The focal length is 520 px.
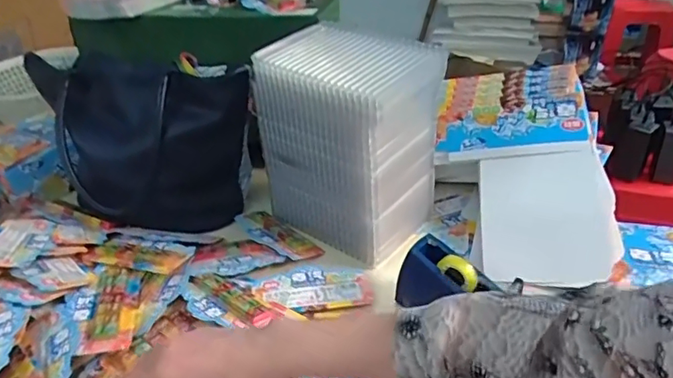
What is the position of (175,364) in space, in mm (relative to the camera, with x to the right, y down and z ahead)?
(-124, 135, 399)

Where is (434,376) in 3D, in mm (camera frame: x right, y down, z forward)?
(67, 129, 358)

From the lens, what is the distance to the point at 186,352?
1.330ft

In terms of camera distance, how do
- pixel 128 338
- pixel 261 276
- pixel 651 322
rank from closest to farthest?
pixel 651 322 < pixel 128 338 < pixel 261 276

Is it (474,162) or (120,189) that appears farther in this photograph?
(474,162)

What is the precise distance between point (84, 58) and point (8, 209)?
290 mm

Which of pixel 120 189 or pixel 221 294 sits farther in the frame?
pixel 120 189

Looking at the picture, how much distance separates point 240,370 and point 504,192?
510mm

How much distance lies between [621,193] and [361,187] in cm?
75.2

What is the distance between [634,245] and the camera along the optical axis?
0.761 m

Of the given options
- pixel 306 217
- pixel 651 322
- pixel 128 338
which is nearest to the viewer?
pixel 651 322

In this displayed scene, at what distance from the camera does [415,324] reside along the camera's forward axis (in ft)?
1.264

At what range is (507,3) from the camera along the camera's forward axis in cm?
195.7

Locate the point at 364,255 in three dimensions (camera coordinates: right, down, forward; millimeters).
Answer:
(38, 90, 705)

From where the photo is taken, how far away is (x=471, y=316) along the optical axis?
1.190 ft

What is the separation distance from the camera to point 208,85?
2.238ft

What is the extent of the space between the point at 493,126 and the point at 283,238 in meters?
0.359

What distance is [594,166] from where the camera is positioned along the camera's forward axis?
738mm

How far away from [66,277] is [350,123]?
0.391 meters

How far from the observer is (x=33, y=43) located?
118.9 centimetres

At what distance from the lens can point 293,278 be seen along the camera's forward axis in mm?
670

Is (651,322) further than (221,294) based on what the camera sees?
No

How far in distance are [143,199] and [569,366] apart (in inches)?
22.09
